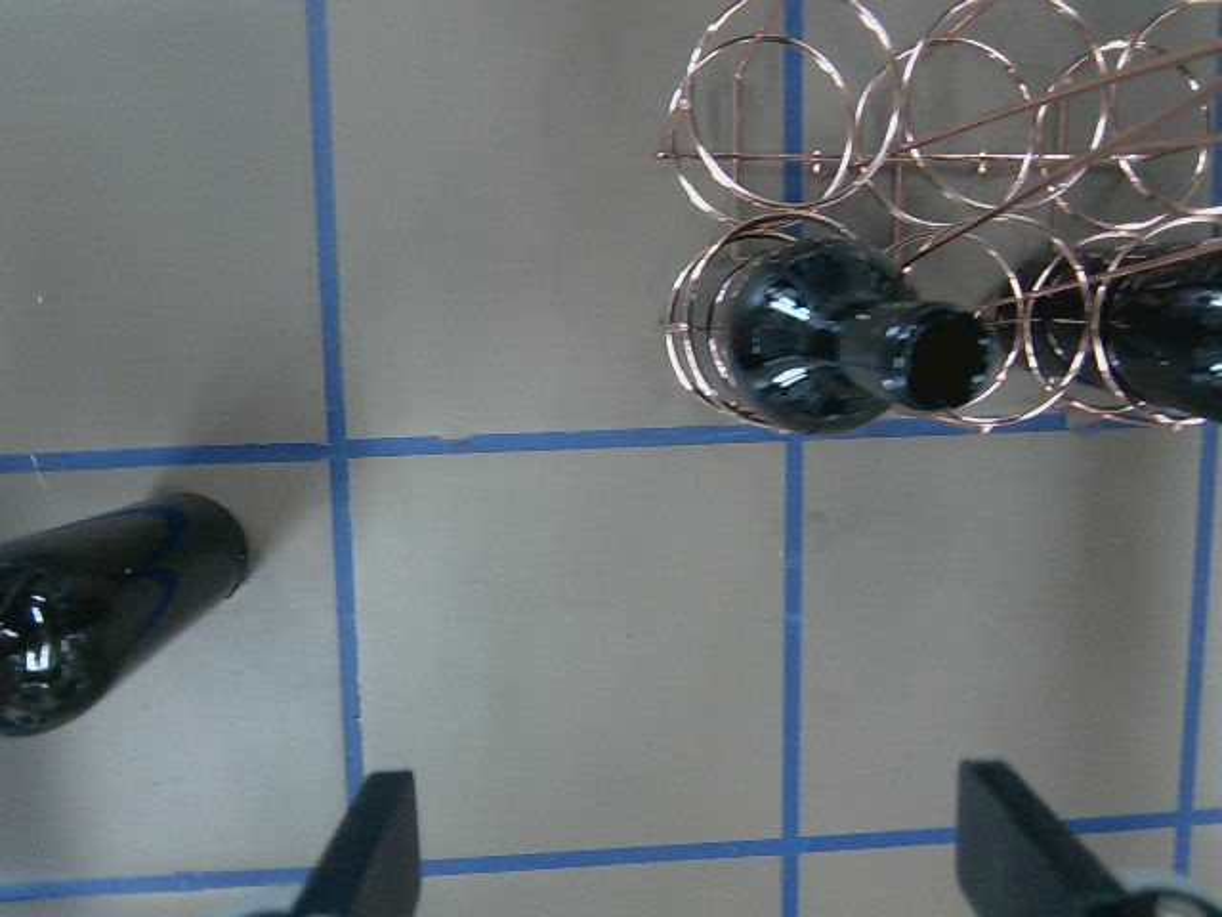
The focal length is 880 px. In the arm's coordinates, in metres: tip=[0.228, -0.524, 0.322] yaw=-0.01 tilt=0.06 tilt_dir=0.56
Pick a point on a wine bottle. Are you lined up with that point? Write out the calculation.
Wine bottle: pixel (96, 591)
Spot straight below the gripper: (609, 531)
Gap right in the picture ≈ -0.195 m
Gap up in the picture ≈ 0.003 m
Picture right, in the arm's axes = (cos(yaw), sin(yaw)) = (cos(-0.01), sin(-0.01)) = (1.000, -0.010)
Picture up, in the arm's axes = (-sin(yaw), cos(yaw)) = (0.010, 1.000)
Move = gap right · picture right + gap up · picture up = -0.195 · (1.000, -0.010) + 0.003 · (0.010, 1.000) = (-0.195, 0.005) m
New position = tip + move = (0.228, -0.524) + (-0.195, 0.005) = (0.033, -0.519) m
Distance to move = √((-0.195)² + 0.005²) = 0.195 m
Lined up (within 0.02 m)? 0.195 ≥ 0.02, so no
